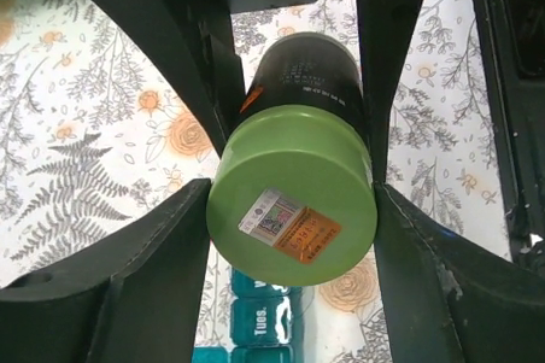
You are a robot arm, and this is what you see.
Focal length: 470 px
| the light green bottle cap real width (inches) | 2 |
